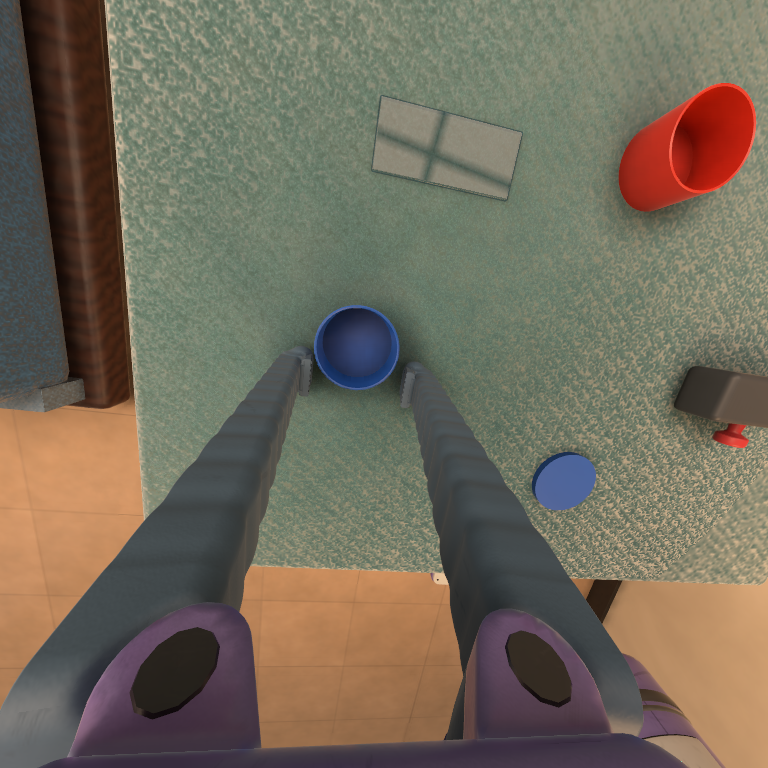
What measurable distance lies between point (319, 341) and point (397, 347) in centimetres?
7.8

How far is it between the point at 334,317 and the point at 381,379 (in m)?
0.086

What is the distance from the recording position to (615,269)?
1.009 ft

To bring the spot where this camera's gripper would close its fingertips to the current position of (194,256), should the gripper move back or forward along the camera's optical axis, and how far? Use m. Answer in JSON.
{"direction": "back", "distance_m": 0.035}

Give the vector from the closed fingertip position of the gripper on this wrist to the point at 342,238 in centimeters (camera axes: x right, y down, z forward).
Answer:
(-1.3, -13.8, -2.7)

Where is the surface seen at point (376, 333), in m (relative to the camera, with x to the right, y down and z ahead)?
(-0.008, -0.055, 0.299)

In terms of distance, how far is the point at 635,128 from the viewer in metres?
0.272

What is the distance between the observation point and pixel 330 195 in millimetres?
264

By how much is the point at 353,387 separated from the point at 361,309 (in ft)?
0.284

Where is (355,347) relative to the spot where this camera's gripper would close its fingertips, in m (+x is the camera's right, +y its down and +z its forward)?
(-0.002, -0.032, -0.001)

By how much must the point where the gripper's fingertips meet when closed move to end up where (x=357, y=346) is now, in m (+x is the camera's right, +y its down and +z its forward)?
(0.000, -0.033, -0.001)

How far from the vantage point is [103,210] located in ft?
2.636

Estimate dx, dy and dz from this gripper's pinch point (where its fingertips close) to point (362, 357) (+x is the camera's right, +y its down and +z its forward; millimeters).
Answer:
(5, -21, 3)

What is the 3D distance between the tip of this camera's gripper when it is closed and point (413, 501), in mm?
189

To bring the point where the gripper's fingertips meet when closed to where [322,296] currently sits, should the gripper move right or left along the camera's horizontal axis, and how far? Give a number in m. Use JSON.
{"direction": "left", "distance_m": 0.036}

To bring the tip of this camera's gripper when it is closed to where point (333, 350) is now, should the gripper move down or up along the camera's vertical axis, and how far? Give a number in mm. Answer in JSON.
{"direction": "up", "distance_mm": 28}

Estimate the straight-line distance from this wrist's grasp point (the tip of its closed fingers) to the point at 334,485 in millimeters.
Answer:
148

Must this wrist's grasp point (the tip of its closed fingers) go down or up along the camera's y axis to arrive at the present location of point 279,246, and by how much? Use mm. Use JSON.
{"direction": "up", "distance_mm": 128}

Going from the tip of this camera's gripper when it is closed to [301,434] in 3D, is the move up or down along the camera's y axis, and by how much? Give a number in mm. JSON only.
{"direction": "down", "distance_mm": 68}

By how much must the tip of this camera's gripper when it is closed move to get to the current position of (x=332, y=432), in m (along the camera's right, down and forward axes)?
(-0.033, 0.067, 0.026)
